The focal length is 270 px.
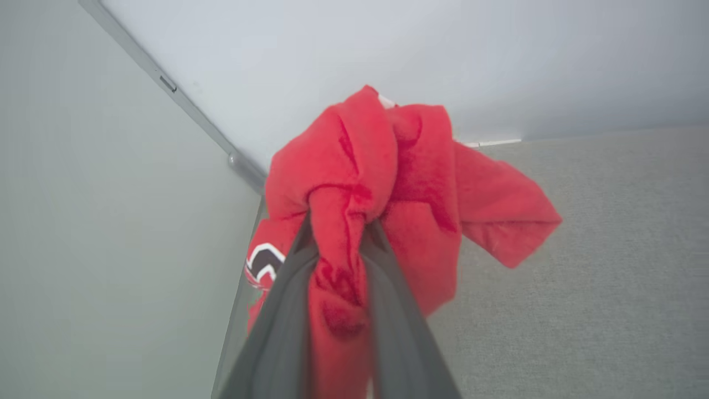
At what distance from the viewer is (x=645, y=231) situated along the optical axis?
276mm

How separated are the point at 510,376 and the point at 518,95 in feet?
1.51

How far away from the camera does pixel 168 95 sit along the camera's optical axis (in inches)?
19.42

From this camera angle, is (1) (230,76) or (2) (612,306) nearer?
(2) (612,306)

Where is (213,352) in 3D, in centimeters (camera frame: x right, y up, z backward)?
(-28.0, -32.6, -53.6)

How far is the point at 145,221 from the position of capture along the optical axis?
0.43 meters

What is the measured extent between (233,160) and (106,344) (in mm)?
416

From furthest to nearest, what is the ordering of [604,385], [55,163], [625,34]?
[625,34], [55,163], [604,385]

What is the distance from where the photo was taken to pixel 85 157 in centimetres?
35.5

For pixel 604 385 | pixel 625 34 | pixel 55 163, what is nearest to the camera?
pixel 604 385

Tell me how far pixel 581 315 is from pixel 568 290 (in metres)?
0.02

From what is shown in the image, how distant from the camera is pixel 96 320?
0.35m

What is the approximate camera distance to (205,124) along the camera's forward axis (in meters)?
0.58

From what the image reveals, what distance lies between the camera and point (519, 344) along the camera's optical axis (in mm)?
253

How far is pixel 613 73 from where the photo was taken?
1.439 feet

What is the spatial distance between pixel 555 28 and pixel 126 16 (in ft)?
2.17

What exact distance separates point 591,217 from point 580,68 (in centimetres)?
29.7

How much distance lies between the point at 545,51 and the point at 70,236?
733mm

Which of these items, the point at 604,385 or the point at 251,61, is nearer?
the point at 604,385

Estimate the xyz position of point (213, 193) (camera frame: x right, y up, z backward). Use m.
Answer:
(-0.303, -0.005, -0.589)

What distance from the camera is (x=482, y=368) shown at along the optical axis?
0.25 metres

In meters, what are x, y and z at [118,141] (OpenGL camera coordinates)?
(-0.355, 0.076, -0.400)

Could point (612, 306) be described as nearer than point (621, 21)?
Yes
